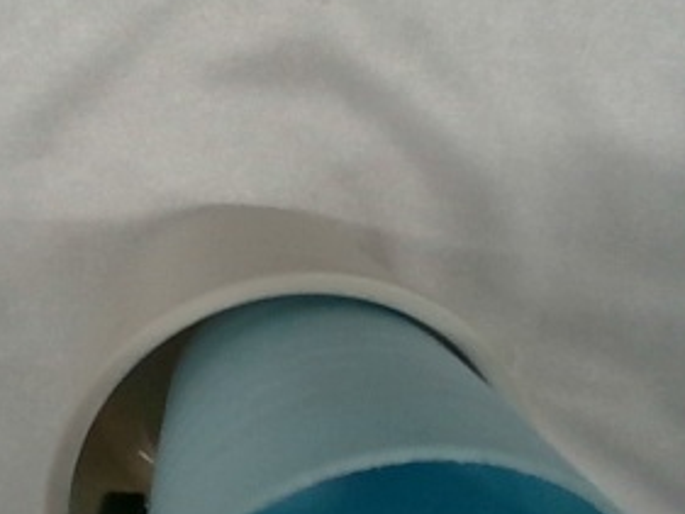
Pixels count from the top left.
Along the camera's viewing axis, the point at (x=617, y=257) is 27.4 centimetres out.
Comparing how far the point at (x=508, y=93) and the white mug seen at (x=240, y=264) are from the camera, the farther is the point at (x=508, y=93).
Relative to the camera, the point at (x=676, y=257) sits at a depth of 27.8 centimetres.
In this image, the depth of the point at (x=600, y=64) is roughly 26.0 centimetres.
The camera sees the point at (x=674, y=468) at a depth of 29.4 centimetres.
